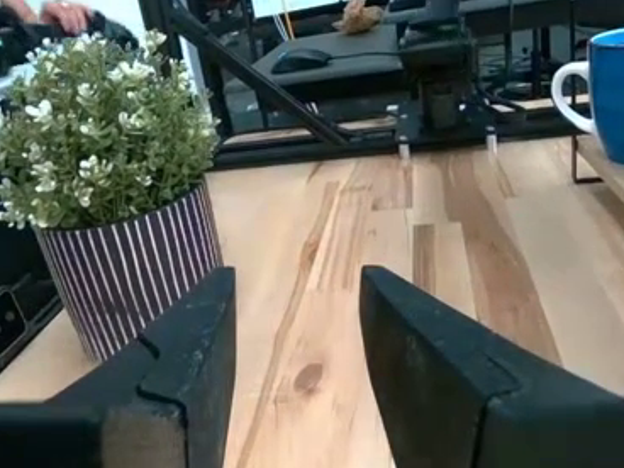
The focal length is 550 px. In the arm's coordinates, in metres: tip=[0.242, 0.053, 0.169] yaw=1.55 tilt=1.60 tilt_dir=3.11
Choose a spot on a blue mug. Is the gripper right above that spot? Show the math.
Blue mug: pixel (623, 83)
Where the gripper would land: below the image
Offset right in the image ≈ 0.280 m
Offset up in the image ≈ 0.341 m
Image right, in the arm's axes = (cos(yaw), sin(yaw)) = (cos(1.55), sin(1.55)) = (0.021, 1.000)
Image up, in the arm's axes = (-sin(yaw), cos(yaw)) = (-1.000, 0.021)
Move = offset right × image right + offset up × image up = 0.280 × (0.021, 1.000) + 0.341 × (-1.000, 0.021) = (-0.335, 0.287) m
New position = tip + move = (0.242, 0.053) + (-0.335, 0.287) = (-0.093, 0.340) m
Length of the move = √((-0.335)² + 0.287²) = 0.441 m
Lined up (within 0.02 m)? 0.441 ≥ 0.02, so no
